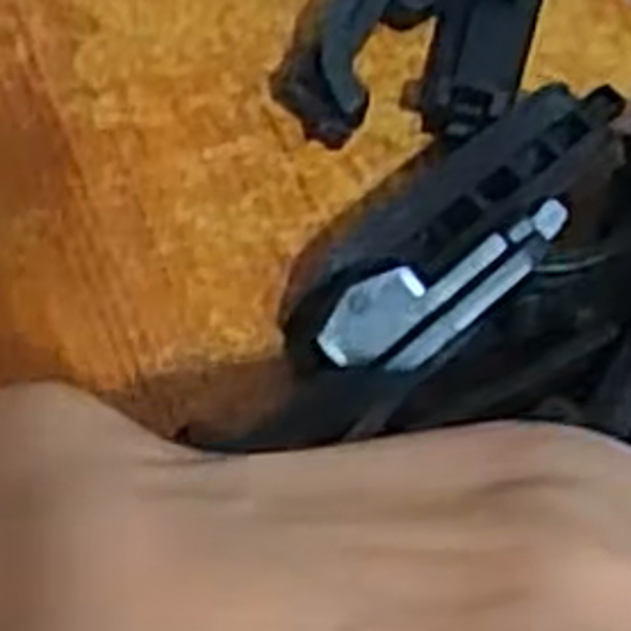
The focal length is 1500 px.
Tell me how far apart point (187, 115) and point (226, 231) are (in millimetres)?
27

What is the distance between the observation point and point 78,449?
19.3cm

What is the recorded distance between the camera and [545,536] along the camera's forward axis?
16.9 cm

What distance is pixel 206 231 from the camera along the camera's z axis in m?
0.286

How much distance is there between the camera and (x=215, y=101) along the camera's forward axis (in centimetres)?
30.0

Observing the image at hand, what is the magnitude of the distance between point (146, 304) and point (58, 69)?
56 millimetres

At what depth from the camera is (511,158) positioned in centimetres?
28.4

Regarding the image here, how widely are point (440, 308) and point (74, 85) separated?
94 millimetres

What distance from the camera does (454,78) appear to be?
0.288 metres

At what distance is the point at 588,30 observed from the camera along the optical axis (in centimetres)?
31.7

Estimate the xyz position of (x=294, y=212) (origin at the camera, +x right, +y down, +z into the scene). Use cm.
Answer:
(-0.4, -1.9, 28.9)

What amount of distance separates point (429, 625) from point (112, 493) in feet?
0.150

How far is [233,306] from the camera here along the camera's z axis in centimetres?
27.8

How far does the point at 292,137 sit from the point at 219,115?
0.015 metres

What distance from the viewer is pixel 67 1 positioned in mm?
310

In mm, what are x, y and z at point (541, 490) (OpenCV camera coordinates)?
(26, 20, 175)

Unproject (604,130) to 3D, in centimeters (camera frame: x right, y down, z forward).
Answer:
(5.3, -3.3, 28.7)
